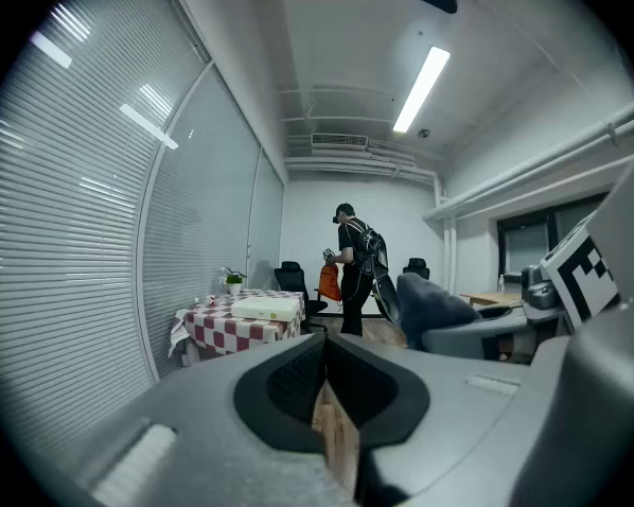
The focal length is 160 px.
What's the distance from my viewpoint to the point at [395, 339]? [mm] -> 1948 mm.
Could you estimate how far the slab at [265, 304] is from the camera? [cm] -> 82.0 cm.
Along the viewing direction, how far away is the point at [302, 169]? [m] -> 2.805 m.
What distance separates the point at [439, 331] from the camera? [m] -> 0.110 m.
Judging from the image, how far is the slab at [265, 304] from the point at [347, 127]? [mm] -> 3111 mm.
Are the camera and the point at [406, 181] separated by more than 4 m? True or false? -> False.
